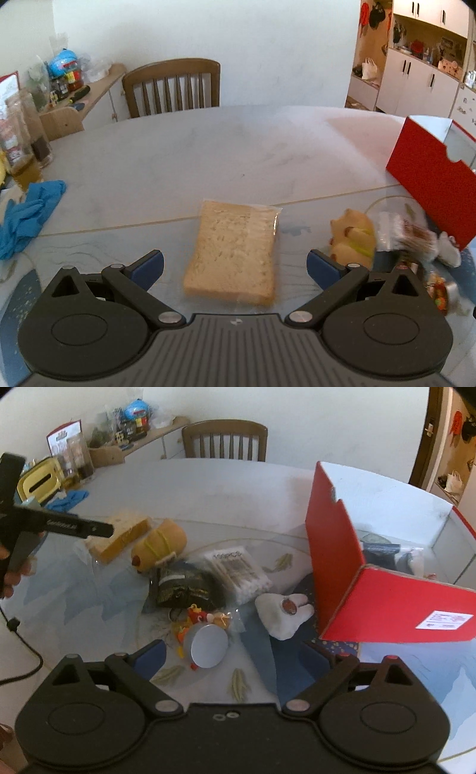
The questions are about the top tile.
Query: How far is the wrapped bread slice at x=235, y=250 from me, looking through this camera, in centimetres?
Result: Approximately 19.7 centimetres.
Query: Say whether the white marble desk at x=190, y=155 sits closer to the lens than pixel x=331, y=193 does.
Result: No.
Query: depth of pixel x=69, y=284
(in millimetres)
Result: Approximately 72 millimetres.
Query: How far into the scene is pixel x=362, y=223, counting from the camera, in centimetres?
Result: Approximately 18.8 centimetres.
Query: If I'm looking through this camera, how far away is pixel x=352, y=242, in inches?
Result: Approximately 7.1 inches.
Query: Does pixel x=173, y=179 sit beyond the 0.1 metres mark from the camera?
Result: Yes.
